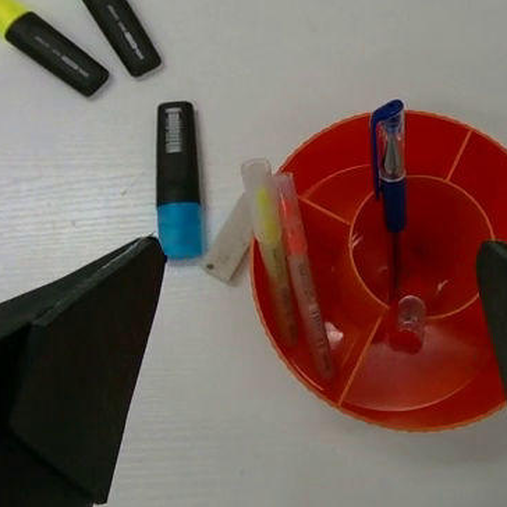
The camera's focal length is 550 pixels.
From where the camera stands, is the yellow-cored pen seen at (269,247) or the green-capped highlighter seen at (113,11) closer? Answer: It's the yellow-cored pen.
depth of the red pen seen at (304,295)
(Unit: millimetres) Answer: Estimated at 264 millimetres.
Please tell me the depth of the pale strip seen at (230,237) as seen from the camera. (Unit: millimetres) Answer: 334 millimetres or so.
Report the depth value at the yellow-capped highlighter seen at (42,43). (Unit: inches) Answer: It's 14.5 inches away.
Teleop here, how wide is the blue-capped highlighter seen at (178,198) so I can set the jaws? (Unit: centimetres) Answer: 2.7 centimetres
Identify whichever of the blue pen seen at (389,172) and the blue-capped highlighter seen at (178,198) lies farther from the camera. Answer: The blue-capped highlighter is deeper.
